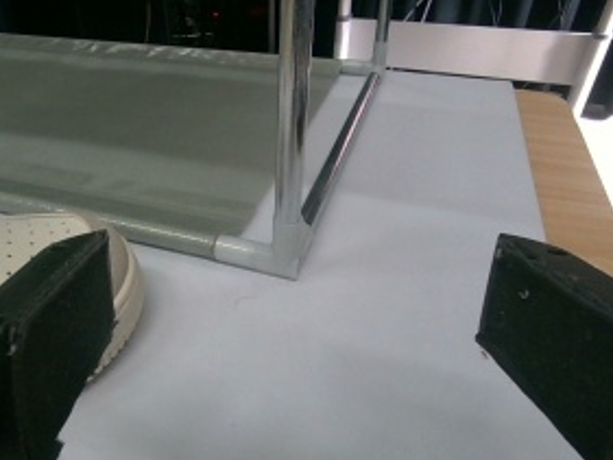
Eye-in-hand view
> Tell me which of the spot at pixel column 579, row 77 and the spot at pixel column 350, row 413 sits nearer to the lens.
The spot at pixel column 350, row 413.
> Tell me the distance between the camera and the spot at pixel column 138, row 325. [cm]
Roughly 16.7 centimetres.
> Is it the case that the spot at pixel column 574, row 142 is closer to the camera than the spot at pixel column 601, row 234? Yes or no?
No.
> Compare the depth of the spot at pixel column 424, row 264 and the spot at pixel column 83, row 79. Which is farther?
The spot at pixel column 83, row 79.
> Straight-line distance, the spot at pixel column 574, row 142 to the spot at pixel column 350, row 413? [cm]
Roughly 27.5 centimetres.
